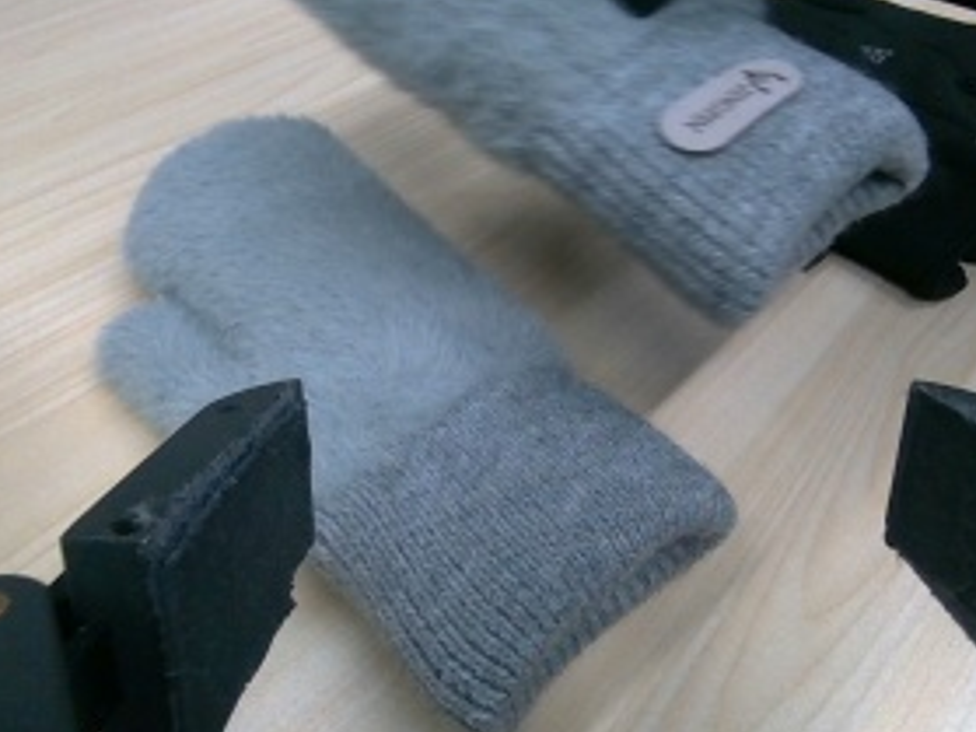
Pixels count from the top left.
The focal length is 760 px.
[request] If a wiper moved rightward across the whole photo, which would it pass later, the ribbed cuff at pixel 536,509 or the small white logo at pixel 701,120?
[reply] The small white logo
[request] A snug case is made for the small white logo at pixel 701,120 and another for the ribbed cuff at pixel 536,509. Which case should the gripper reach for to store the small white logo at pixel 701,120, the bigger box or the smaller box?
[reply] The smaller box
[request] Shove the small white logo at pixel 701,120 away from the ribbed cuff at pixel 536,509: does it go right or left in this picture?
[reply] Right
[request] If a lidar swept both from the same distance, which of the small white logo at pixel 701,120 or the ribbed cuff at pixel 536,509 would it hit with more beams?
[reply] The ribbed cuff
